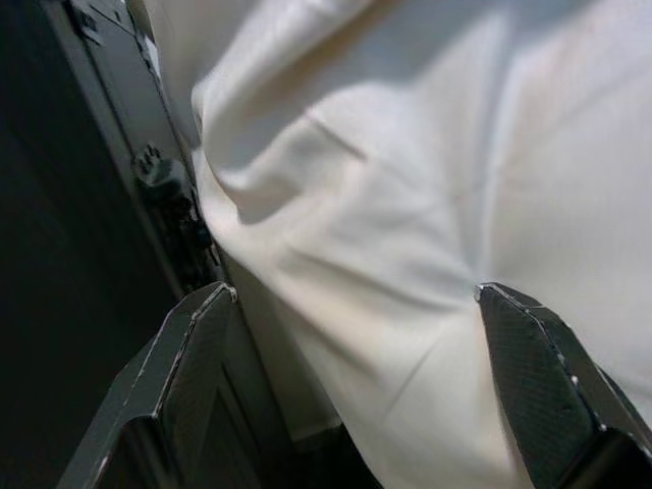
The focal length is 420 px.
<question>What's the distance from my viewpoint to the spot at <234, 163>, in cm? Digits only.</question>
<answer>14.0</answer>
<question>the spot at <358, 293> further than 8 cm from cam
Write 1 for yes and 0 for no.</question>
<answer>1</answer>
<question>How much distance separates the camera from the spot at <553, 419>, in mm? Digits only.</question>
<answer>75</answer>
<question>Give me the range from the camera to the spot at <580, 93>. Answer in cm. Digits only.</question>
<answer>9.9</answer>
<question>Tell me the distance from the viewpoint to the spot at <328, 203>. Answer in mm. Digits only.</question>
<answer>125</answer>
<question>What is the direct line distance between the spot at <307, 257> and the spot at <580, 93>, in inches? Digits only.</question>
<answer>3.3</answer>
